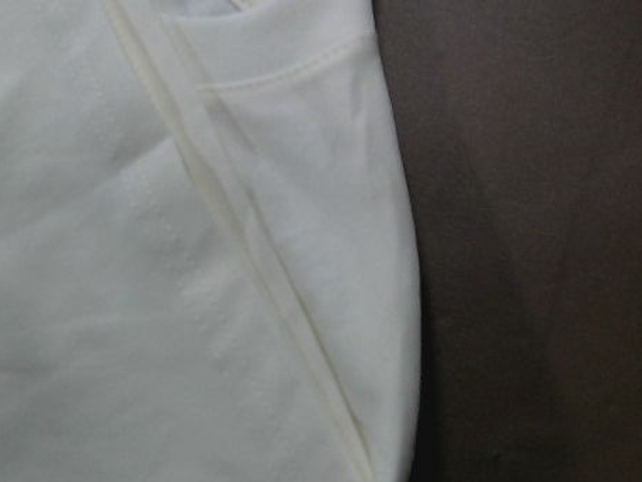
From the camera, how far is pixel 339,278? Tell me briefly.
Somewhere near 17.1 cm.

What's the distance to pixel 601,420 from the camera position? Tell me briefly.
Looks like 15.8 cm.

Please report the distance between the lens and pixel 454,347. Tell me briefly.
I'd estimate 16.6 cm.

